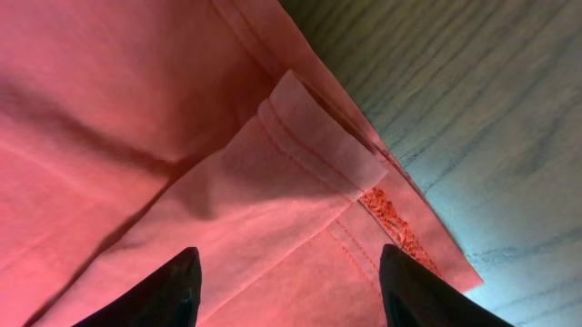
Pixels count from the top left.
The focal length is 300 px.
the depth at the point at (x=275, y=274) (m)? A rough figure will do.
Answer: About 0.14 m.
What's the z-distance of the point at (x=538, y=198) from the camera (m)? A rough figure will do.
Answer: About 0.12 m.
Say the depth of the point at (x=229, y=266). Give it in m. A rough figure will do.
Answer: About 0.13 m.
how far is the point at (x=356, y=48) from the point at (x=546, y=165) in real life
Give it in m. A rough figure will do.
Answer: About 0.09 m.
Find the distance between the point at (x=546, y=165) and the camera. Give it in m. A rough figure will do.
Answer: About 0.12 m.
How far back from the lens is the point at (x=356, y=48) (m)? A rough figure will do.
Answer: About 0.11 m.
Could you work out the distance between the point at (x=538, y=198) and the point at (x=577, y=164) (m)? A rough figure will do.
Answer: About 0.02 m.
